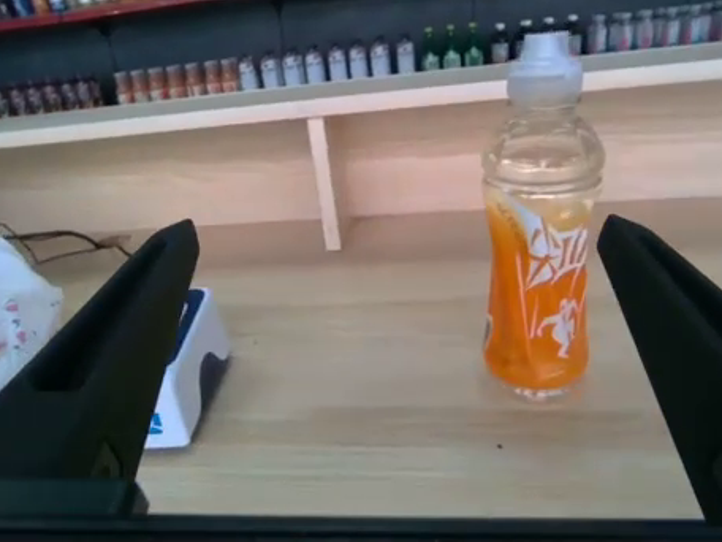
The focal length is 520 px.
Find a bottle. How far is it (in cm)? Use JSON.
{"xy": [543, 160], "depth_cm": 27.3}
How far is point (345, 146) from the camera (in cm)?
61.1
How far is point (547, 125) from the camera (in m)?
0.274
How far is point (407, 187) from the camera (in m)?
0.630
